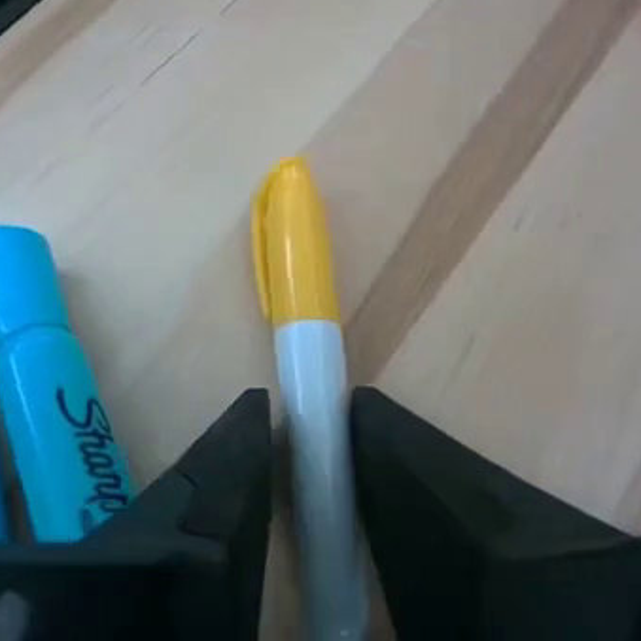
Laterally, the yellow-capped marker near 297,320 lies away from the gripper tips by 0.004 metres left.
